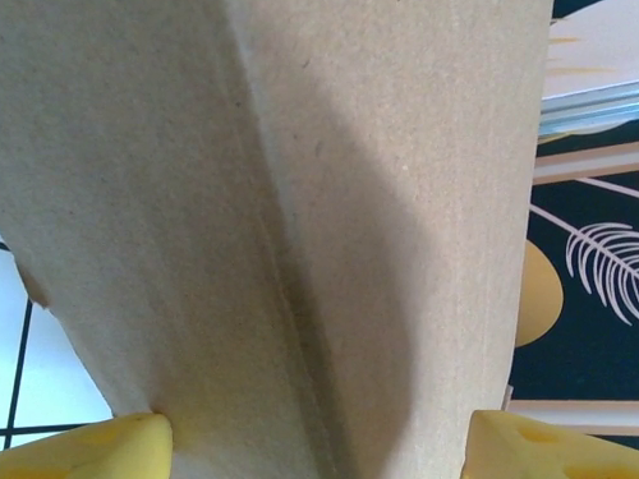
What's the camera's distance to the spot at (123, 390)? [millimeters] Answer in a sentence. From the lens, the spot at (123, 390) is about 92 millimeters away.
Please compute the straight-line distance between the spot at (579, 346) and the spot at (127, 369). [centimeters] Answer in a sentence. The vector from the spot at (579, 346) to the spot at (127, 369) has a length of 71.8 centimeters.
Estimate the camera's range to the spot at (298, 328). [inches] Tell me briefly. The spot at (298, 328) sits 2.4 inches from the camera.
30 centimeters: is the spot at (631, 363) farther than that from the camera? yes
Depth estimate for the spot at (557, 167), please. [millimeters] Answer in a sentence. In camera coordinates, the spot at (557, 167) has a depth of 757 millimeters.
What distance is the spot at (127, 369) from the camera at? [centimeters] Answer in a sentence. The spot at (127, 369) appears at a camera distance of 8.6 centimeters.
